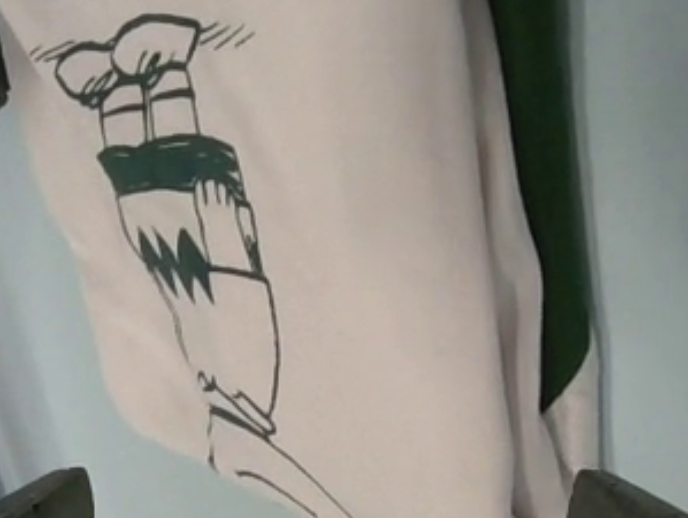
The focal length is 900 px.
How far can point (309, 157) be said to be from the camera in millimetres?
226

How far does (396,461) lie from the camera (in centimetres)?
24.4

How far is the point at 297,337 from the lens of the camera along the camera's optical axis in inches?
10.36

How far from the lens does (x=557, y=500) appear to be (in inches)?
8.81

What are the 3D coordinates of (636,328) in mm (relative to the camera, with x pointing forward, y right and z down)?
(214, 70, 18)

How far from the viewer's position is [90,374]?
47.2cm

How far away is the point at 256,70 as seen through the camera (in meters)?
0.233

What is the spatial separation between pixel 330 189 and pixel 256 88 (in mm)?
35

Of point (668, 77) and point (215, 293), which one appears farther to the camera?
point (215, 293)

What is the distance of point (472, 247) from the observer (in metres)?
0.201

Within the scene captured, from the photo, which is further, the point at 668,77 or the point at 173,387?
the point at 173,387

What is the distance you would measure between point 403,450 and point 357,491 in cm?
3.5

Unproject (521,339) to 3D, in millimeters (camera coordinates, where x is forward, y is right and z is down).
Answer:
(208, 41, 20)

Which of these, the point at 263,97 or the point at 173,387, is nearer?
the point at 263,97

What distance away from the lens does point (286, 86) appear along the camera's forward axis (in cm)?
22.5

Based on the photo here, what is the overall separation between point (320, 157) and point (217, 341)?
10.3 centimetres

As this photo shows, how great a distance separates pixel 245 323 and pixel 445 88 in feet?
0.394

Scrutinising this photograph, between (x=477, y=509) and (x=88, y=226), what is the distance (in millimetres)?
201

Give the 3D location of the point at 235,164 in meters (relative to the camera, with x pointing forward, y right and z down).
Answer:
(0.257, -0.031, -0.025)

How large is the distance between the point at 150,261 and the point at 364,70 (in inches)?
5.89

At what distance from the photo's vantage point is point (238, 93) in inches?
9.57
